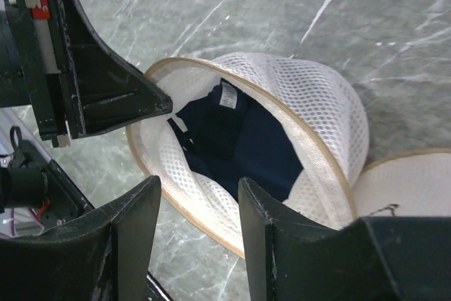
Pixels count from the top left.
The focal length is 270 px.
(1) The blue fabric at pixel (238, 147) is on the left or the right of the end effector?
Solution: Right
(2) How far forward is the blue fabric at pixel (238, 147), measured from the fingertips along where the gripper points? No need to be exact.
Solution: 9 cm
